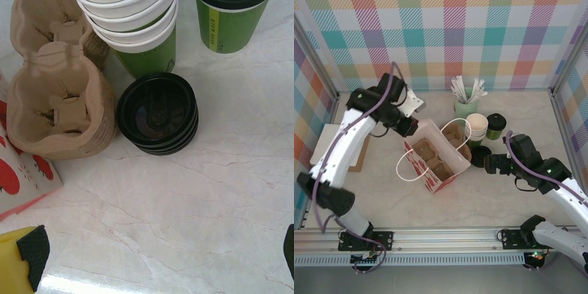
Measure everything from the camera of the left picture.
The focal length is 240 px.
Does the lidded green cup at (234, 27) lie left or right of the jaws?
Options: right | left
right
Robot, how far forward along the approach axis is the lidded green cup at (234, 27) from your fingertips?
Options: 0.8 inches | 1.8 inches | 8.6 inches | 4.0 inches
8.6 inches
